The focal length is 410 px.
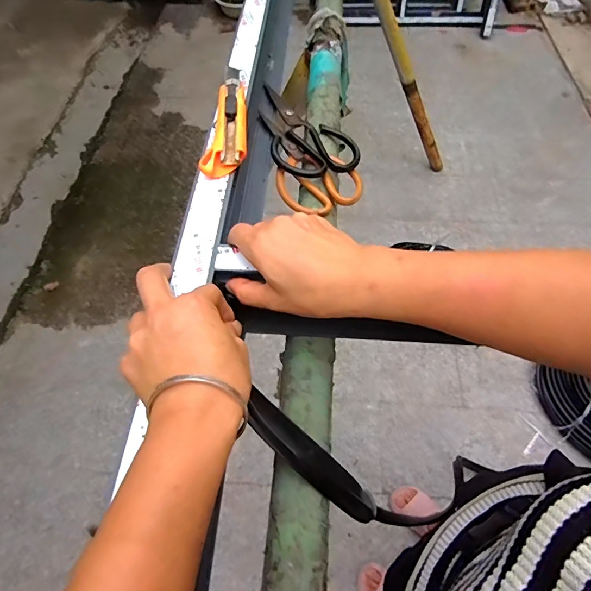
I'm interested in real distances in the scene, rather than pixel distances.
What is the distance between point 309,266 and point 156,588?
8.23 inches

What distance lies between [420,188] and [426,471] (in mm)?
1278

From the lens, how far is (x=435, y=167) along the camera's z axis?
6.647 ft

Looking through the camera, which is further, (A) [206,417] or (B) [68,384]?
(B) [68,384]

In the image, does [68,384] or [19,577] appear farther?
[68,384]

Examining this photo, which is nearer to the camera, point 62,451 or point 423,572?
point 423,572

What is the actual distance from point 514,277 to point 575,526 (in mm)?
147

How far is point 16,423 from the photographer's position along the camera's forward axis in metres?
1.420

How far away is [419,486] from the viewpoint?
1.320m

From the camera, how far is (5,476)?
4.282 ft

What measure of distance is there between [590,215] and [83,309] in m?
2.272

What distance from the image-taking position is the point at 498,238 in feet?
6.060

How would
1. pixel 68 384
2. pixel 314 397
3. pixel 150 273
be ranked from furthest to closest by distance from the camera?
pixel 68 384 → pixel 314 397 → pixel 150 273

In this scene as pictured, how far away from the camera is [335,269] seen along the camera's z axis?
0.991 ft

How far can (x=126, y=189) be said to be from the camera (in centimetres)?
200.8

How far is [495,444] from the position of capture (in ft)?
4.544

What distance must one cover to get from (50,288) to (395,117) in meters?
1.875

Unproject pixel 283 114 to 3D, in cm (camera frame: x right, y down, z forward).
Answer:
(-1.6, -24.8, 56.5)

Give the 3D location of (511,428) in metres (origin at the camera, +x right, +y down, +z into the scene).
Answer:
(0.740, 0.456, 1.412)

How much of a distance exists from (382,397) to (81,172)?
5.902ft

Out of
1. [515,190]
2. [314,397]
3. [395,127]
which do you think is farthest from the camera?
[395,127]

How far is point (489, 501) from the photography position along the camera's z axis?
437 mm

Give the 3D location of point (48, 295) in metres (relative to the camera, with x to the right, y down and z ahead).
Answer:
(-1.017, -0.001, 1.702)
